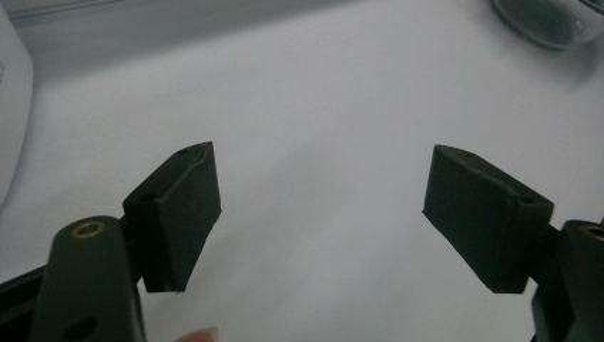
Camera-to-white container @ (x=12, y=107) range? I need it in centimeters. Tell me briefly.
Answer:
The depth is 12.6 centimetres.
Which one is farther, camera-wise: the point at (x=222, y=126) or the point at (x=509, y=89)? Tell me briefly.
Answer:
I'd go with the point at (x=509, y=89).
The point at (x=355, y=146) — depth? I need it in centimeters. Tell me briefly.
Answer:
Approximately 19.4 centimetres.
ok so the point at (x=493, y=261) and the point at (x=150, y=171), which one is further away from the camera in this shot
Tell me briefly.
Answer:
I'd go with the point at (x=150, y=171).
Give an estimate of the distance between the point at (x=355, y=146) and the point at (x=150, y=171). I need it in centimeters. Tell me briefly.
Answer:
My estimate is 11.7 centimetres.
